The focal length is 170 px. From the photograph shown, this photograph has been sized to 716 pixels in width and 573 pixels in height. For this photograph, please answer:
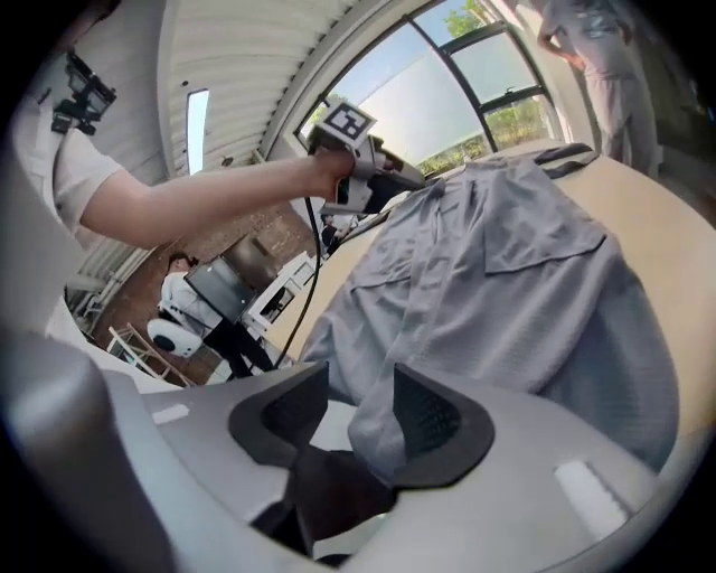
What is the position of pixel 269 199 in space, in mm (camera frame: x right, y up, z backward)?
(-127, 111, -192)

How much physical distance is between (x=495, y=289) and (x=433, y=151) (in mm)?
2584

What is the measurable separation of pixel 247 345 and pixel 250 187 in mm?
1566

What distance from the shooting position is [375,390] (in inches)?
6.62

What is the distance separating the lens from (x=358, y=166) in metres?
0.190

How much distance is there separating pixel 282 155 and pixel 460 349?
3.777 metres

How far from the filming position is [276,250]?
10.268ft

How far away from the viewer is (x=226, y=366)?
2183 mm

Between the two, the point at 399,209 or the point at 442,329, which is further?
the point at 399,209

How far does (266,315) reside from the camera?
2.632 m

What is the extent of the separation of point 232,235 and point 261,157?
5.377ft

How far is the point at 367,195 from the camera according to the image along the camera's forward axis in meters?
0.226

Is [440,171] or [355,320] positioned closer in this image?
[355,320]

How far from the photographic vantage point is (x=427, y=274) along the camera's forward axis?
24.8 cm

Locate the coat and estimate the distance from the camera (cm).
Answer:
(503, 270), 16.8 cm

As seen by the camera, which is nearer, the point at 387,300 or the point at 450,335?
the point at 450,335

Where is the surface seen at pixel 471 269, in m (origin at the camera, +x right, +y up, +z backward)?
(0.138, 0.018, -0.195)

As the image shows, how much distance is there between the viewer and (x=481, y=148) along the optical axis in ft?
4.935
